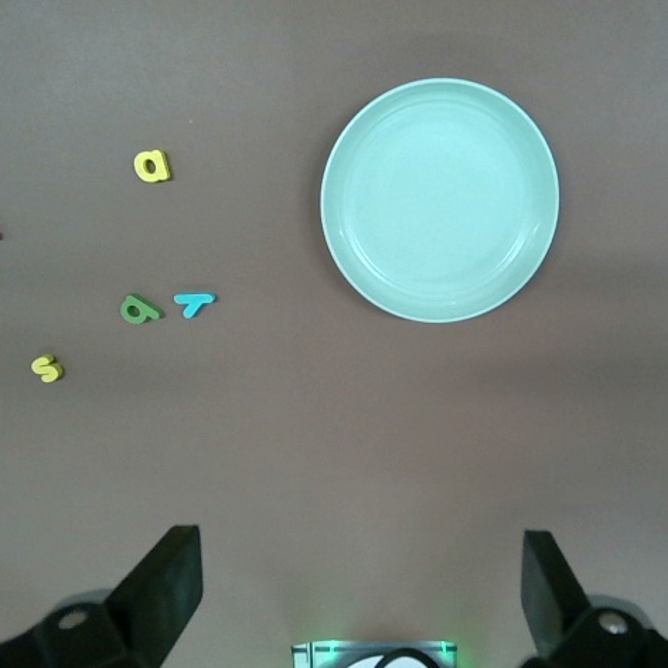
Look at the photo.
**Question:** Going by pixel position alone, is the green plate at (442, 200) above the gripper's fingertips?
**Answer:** Yes

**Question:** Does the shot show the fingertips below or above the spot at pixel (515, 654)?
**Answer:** Above

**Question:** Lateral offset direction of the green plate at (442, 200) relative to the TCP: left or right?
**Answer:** Right

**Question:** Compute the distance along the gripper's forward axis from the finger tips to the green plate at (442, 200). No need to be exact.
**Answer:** ~13 in

